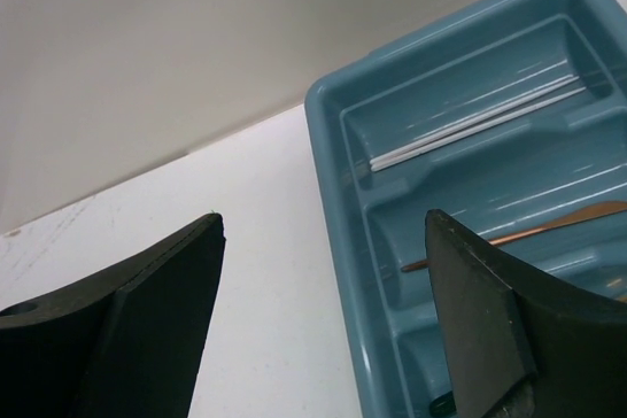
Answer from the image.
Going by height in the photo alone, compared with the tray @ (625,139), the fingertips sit lower.
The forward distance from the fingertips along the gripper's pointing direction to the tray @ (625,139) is 18.2 cm.
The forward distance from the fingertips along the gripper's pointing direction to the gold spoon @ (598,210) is 13.6 cm.
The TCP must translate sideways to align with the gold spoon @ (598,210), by 23.0 cm right.
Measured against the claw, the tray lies right.
